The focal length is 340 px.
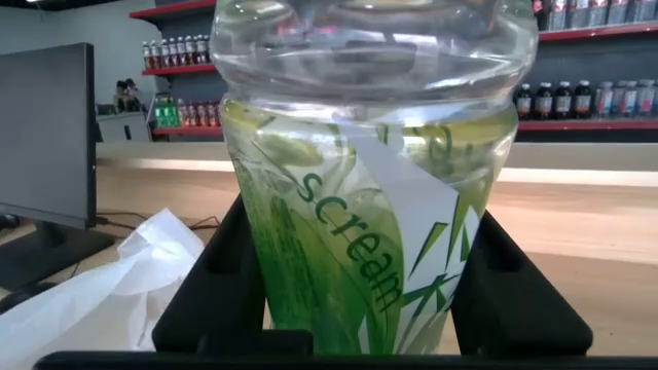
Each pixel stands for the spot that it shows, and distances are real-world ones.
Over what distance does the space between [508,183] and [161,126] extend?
2.605 metres

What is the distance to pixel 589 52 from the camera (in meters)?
1.769

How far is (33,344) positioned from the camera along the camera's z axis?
29.2 cm

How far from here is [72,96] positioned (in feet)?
1.602

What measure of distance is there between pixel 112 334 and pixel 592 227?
0.590 metres

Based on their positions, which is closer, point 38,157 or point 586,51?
point 38,157

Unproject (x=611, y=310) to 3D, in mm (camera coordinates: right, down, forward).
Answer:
(304, 136, 354)

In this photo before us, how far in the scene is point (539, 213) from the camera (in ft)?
1.517

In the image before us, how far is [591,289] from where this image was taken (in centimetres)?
39.0

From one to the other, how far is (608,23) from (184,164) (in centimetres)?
197.7

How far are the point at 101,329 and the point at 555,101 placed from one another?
1.981 meters

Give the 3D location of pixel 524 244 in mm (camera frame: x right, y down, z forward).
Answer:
(292, 88, 492)

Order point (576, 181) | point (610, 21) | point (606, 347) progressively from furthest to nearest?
point (610, 21) > point (576, 181) > point (606, 347)

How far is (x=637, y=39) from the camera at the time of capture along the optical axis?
167.8cm

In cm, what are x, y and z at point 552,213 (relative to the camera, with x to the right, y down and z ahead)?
(30.7, 3.9, 45.2)

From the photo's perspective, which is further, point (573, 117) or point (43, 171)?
point (573, 117)

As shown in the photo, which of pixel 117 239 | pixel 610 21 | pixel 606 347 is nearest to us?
pixel 606 347

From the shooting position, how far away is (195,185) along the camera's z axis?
695mm

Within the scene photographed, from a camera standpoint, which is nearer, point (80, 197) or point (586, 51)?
point (80, 197)

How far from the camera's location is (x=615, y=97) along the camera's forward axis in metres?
1.563

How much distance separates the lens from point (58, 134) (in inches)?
19.82

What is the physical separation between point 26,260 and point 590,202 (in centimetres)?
87.1

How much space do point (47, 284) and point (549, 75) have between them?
2.308 metres
